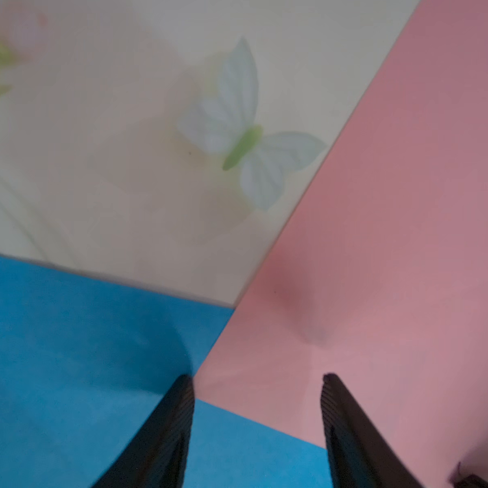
Q1. What is the separation between the fingertips and the pink sheet @ <471, 226> (millimetres)? Leave out the unit.
A1. 108

Q2. is the half-hidden bright blue paper sheet @ <31, 361> more right than the gripper fingers
A2. no

Q3. Operator question: how far should I jog the arm left/right and up/down to center on the printed butterfly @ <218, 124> (millimetres)?
A3. left by 13; up by 79

Q4. From the camera's perspective on the wrist, up or down to point at the half-hidden bright blue paper sheet @ <31, 361>?
A4. up

